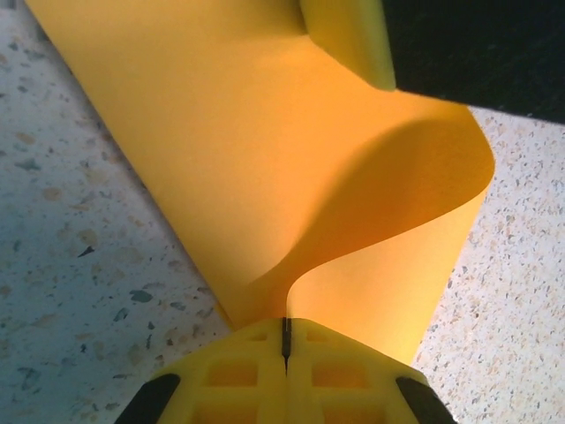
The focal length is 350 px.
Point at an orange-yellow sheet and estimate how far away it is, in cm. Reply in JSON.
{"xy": [311, 185], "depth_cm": 9.7}
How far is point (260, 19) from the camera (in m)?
0.082
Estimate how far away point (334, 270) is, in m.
0.099
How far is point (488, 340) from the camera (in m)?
0.157
